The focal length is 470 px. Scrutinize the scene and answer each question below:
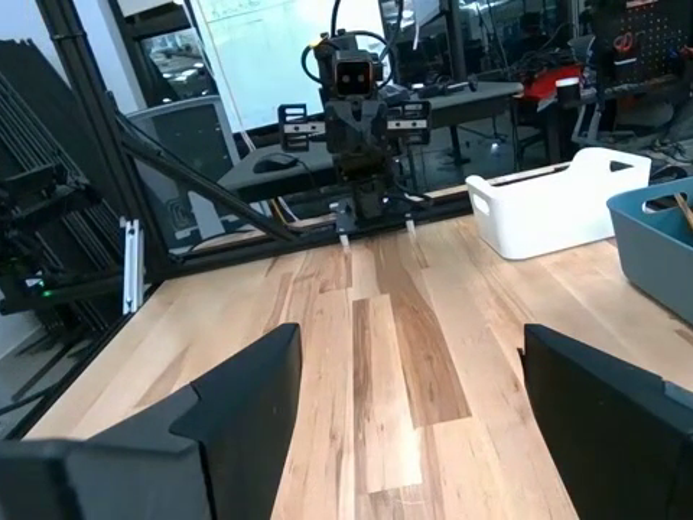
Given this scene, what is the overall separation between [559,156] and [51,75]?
3.052 meters

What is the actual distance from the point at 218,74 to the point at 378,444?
3258 millimetres

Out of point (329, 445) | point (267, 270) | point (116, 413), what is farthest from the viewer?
point (267, 270)

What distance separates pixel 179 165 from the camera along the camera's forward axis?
2.374 ft

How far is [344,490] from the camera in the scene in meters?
0.302

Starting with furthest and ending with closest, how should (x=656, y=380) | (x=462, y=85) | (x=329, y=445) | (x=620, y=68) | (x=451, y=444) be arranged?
(x=620, y=68) → (x=462, y=85) → (x=329, y=445) → (x=451, y=444) → (x=656, y=380)

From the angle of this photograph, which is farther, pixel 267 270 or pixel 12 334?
pixel 12 334

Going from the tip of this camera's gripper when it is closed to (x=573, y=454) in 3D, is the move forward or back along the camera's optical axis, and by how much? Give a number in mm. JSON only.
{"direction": "back", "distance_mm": 27}

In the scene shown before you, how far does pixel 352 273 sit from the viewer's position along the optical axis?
0.632m

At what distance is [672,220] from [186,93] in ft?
12.046

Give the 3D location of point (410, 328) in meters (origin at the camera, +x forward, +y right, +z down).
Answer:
(0.467, 0.065, 0.069)

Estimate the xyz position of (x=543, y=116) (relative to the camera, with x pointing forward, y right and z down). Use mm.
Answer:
(2362, 1022, -745)

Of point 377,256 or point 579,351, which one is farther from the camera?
point 377,256

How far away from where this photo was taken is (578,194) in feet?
1.698

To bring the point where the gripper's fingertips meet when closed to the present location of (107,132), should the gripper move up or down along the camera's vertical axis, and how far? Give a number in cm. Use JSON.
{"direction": "up", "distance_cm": 20.5}

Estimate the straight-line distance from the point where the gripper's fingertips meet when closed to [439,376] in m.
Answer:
0.294

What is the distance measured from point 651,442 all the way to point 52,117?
130.04 inches

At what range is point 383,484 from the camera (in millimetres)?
299

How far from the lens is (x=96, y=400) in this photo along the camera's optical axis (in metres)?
0.481

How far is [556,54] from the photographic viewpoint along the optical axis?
2465 mm

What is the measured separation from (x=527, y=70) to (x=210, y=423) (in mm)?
2935

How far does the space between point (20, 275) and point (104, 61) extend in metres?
2.988

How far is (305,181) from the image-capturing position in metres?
1.135

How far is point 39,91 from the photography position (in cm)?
275.1

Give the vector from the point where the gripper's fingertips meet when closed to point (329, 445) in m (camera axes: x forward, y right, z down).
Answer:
(0.234, -0.028, 0.117)

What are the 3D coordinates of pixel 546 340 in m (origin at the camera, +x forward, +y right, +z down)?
(0.091, 0.040, 0.016)

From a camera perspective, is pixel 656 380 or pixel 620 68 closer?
pixel 656 380
